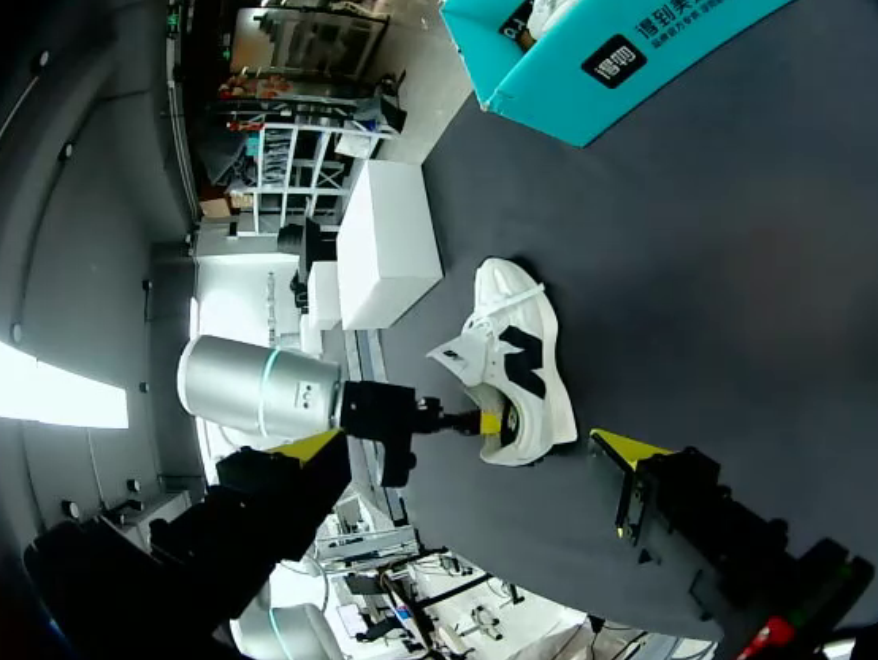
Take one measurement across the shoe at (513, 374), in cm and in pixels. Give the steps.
Actual span ≈ 22.1 cm
Opposite edges: (474, 300), (552, 447)
Span in the image = √((552 - 474)² + (447 - 300)²) = 166 px
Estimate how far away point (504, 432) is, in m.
0.409
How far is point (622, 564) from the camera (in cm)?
32.1
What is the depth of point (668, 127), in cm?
26.7
